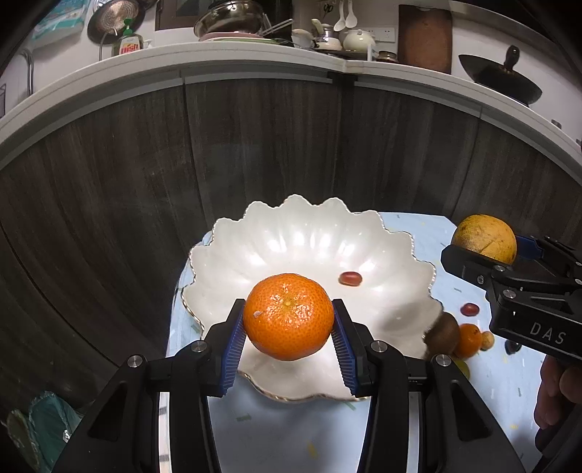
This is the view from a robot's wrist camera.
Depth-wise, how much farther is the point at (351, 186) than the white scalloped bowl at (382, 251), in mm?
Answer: 363 mm behind.
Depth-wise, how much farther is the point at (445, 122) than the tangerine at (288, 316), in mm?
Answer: 268 mm behind.
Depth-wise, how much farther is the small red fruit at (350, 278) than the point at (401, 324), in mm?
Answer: 60 mm behind.
